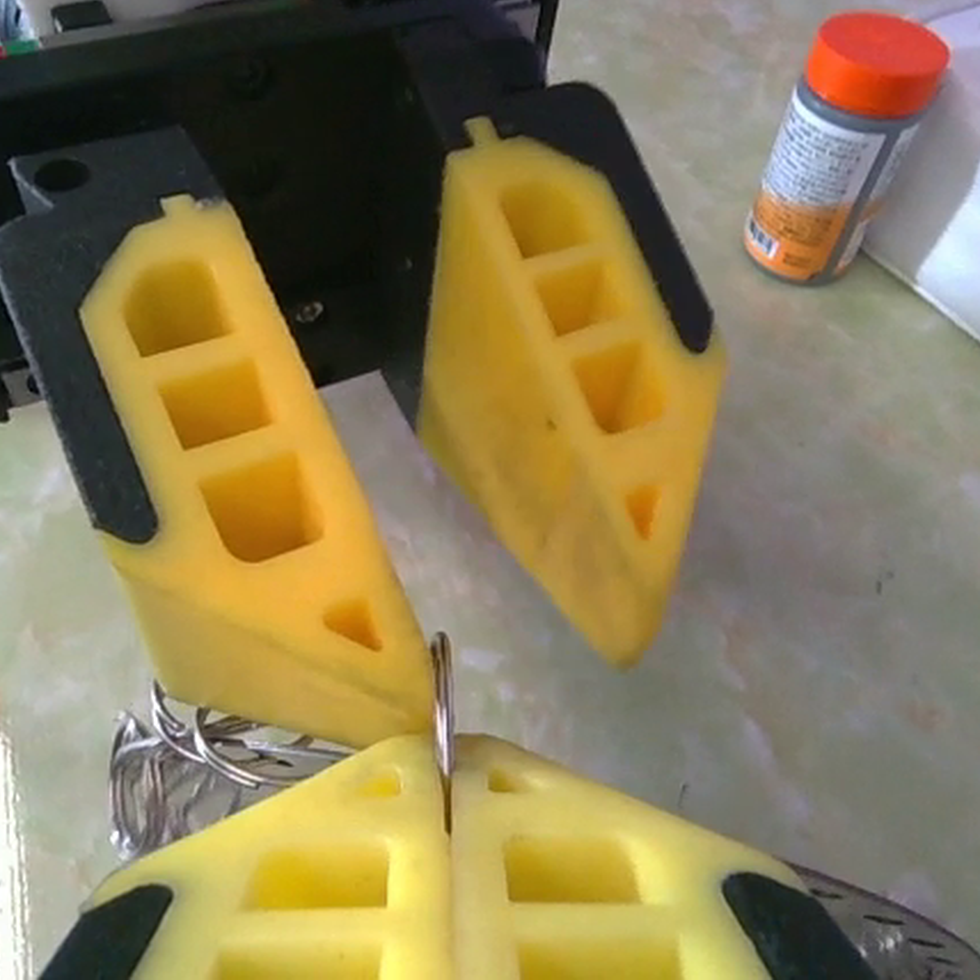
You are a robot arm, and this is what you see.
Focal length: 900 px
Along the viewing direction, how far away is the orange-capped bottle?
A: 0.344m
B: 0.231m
A
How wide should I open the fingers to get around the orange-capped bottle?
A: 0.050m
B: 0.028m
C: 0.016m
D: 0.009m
A
